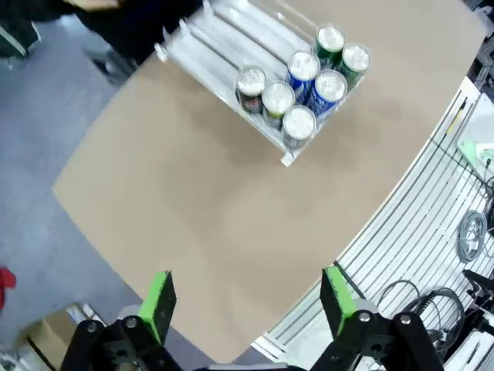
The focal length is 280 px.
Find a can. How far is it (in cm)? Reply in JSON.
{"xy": [304, 65], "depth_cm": 40.2}
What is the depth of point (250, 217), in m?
0.546
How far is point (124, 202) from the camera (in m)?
0.561
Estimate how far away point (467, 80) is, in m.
0.648
